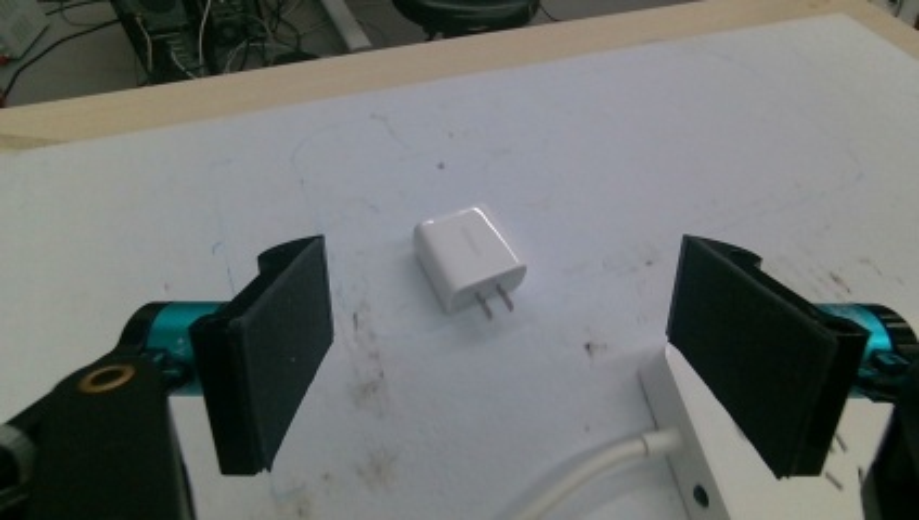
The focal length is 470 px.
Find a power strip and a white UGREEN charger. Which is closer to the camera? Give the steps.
Power strip: pixel (731, 490), depth ≈ 19.1 cm
White UGREEN charger: pixel (473, 265), depth ≈ 24.6 cm
Depths: 19.1 < 24.6
Answer: power strip
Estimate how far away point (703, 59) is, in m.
0.44
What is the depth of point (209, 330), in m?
0.07
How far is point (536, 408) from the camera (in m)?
0.23
